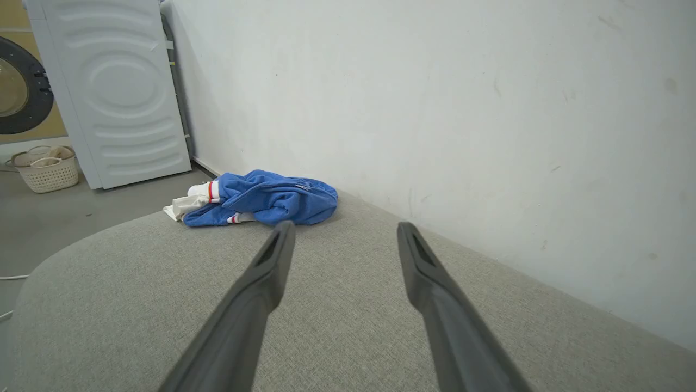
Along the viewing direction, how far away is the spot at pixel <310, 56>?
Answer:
~28 in
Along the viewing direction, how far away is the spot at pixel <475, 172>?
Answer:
~19 in
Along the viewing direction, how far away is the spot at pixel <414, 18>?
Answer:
~19 in
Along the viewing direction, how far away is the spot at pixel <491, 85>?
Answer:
~17 in
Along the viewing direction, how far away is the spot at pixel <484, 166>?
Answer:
~19 in
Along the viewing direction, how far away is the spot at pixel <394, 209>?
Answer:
~26 in
